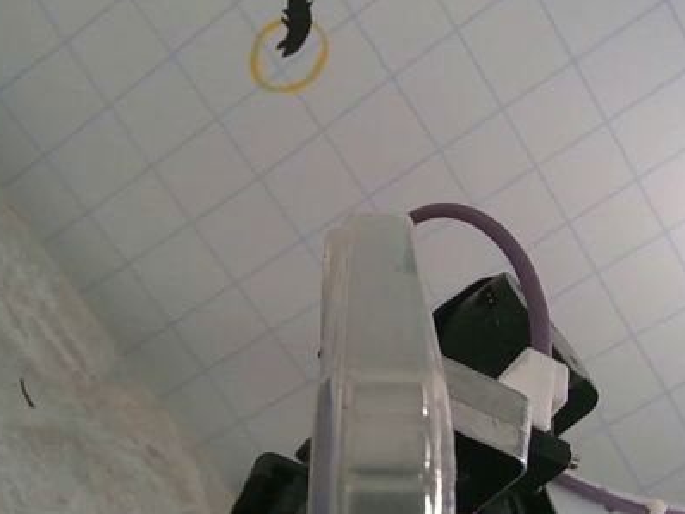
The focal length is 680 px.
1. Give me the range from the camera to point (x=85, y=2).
Close to 67.3 cm.
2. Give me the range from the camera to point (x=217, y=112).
Close to 68.4 cm.
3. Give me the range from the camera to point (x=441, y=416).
Close to 6.8 cm.
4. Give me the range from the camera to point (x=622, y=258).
Close to 68.3 cm.
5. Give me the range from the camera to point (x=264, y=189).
Close to 69.7 cm.
